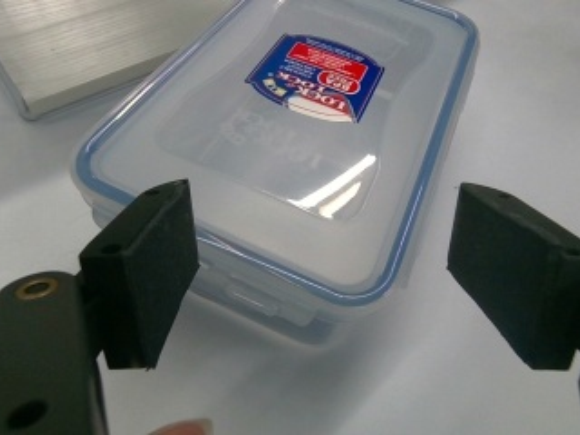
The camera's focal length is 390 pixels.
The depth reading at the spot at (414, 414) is 15.9 cm.
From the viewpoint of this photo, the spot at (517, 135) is 26.4 cm away.
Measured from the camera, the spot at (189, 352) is 16.4 cm away.
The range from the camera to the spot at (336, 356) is 16.8 cm.
